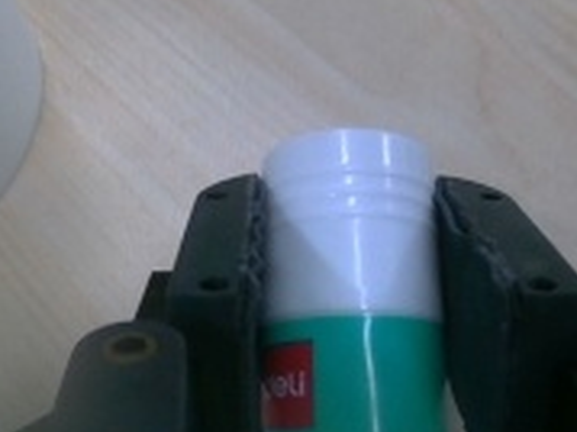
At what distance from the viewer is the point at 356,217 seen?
0.296ft

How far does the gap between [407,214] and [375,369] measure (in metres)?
0.022

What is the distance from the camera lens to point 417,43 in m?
0.141

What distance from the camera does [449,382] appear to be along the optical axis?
8.8 cm

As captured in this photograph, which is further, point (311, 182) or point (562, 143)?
point (562, 143)

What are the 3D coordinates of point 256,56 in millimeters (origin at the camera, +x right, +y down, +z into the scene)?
(-7, -33, 143)

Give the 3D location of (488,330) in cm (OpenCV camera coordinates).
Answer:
(2.2, 1.2, 7.6)

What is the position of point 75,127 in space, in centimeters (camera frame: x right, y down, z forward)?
(-4.3, -1.8, 13.9)

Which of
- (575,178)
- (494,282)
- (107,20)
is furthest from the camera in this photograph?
(107,20)

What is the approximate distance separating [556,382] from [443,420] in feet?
0.053

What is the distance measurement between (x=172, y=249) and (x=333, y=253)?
4.7 centimetres

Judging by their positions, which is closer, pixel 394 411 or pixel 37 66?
pixel 394 411

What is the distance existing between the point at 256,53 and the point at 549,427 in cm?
9.5

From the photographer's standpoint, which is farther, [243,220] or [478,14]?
[478,14]

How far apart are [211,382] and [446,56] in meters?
0.091

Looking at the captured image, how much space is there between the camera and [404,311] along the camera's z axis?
8.5 cm

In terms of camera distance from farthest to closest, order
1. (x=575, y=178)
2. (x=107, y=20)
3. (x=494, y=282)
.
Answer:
1. (x=107, y=20)
2. (x=575, y=178)
3. (x=494, y=282)

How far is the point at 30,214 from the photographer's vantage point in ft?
0.434

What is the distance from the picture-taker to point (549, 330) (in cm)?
7.1

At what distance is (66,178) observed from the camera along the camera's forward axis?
0.135 meters

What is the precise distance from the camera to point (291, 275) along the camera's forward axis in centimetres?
8.9

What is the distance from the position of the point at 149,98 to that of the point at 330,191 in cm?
6.2

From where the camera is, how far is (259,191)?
0.319ft
